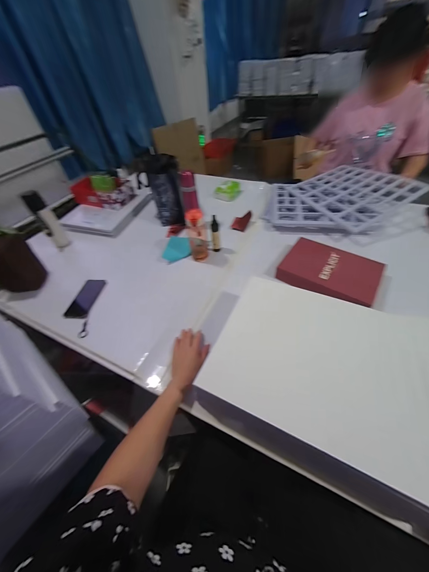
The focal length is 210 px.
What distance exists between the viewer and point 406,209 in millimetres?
1022

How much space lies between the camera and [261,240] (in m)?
0.940

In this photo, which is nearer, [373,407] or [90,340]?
[373,407]

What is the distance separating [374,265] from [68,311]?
1.057 meters

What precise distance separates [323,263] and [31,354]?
3.017 feet

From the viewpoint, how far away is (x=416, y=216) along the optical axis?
39.87 inches

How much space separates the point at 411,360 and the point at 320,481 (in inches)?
13.20

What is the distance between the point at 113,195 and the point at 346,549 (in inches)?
57.88

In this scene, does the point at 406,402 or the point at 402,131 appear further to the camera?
the point at 402,131

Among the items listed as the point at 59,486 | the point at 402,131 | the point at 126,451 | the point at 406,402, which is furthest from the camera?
the point at 402,131

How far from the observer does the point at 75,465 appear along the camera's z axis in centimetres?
57.5

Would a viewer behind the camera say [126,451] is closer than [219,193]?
Yes

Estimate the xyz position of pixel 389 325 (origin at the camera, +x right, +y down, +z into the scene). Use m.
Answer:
(0.433, 0.098, 0.523)

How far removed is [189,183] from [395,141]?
1057 millimetres

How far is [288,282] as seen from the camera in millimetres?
729

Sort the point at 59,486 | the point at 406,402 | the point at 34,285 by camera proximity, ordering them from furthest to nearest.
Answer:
the point at 34,285 → the point at 59,486 → the point at 406,402

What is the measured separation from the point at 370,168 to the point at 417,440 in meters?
1.185

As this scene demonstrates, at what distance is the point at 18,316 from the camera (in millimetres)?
746

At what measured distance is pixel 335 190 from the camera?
104.0 centimetres

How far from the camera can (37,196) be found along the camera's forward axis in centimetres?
89.3

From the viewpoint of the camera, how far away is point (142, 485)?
0.360 meters

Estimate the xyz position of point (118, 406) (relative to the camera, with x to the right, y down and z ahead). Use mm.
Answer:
(-464, 583, 1023)

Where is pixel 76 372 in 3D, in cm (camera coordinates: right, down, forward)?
(-77.8, 48.8, 119.1)
